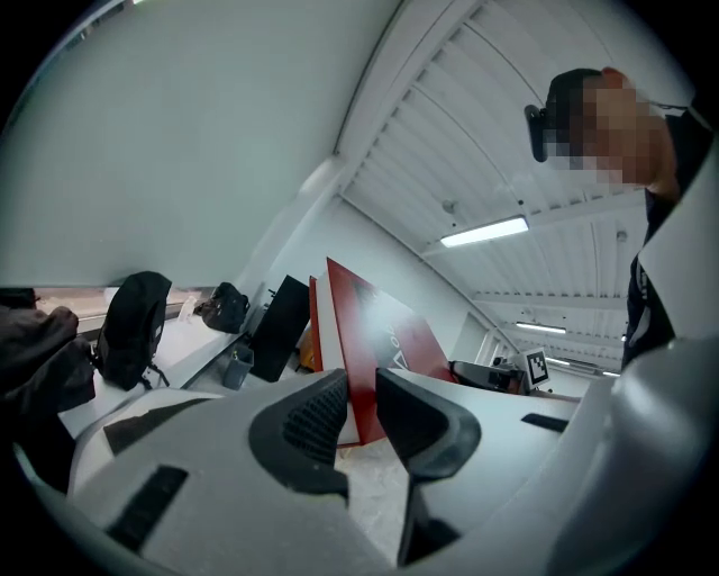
Prompt: What distance is the spot at pixel (311, 239) from the camera at in cm? A rough figure will do. Don't use digits.
Response: two hundred fifty-one centimetres

Prompt: Please compare the spot at pixel (473, 325) and the spot at pixel (417, 414) and say which is nearer to the camera.
Response: the spot at pixel (417, 414)

Prompt: What's the distance to the spot at pixel (360, 245) from the camera position in cm? A rough figure will do. Don't use digits.
Response: two hundred seventy-nine centimetres

Prompt: Would you say the spot at pixel (436, 174) is behind the spot at pixel (246, 154), depth-wise, from the camera's view? Write 1 for yes and 0 for no.
Response: 1

